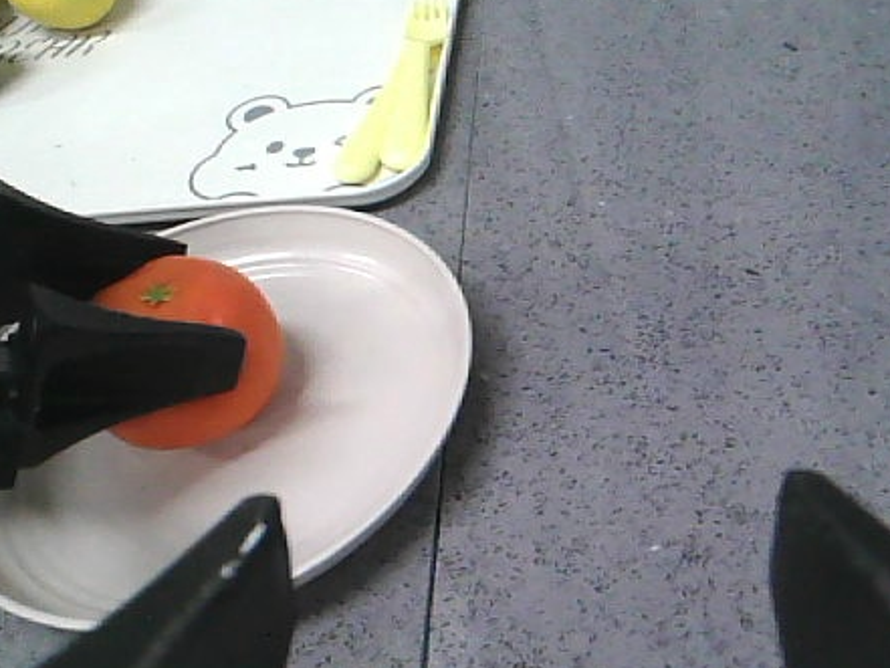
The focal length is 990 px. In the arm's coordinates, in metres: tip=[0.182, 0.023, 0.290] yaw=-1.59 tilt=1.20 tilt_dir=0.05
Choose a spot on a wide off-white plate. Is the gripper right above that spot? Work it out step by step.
Wide off-white plate: at (59, 545)
Spot straight below the gripper: below the image
Error right in the image ≈ -0.203 m
Error up in the image ≈ 0.135 m
Image right, in the arm's axes = (cos(yaw), sin(yaw)) = (cos(-1.59), sin(-1.59)) = (-0.019, -1.000)
Image up, in the arm's axes = (-sin(yaw), cos(yaw)) = (1.000, -0.019)
Move = error right × image right + error up × image up = -0.203 × (-0.019, -1.000) + 0.135 × (1.000, -0.019) = (0.139, 0.200) m
Target = tip + move = (0.182, 0.023) + (0.139, 0.200) = (0.321, 0.223) m
Distance to move = √(0.139² + 0.200²) = 0.244 m
Lined up (within 0.02 m)? 0.244 ≥ 0.02, so no
